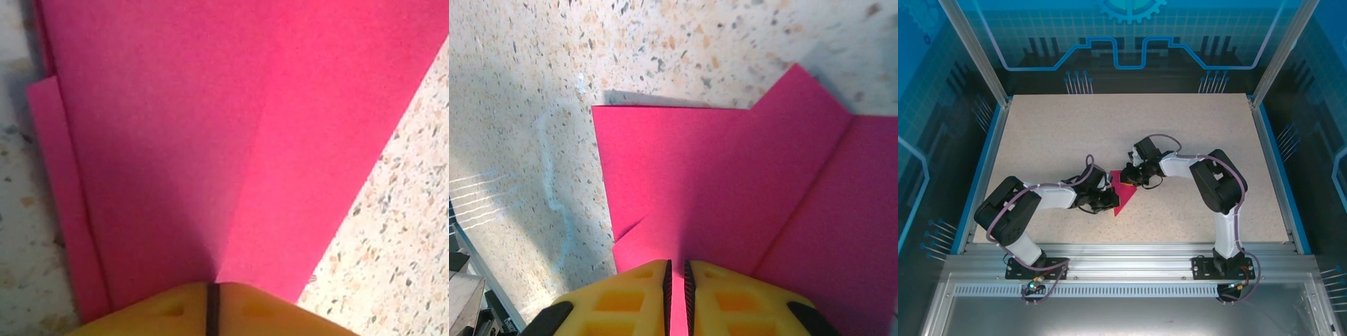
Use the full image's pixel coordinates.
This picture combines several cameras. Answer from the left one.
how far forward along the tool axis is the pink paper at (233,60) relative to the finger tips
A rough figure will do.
1 cm or so.

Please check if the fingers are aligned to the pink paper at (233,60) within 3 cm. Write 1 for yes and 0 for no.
0

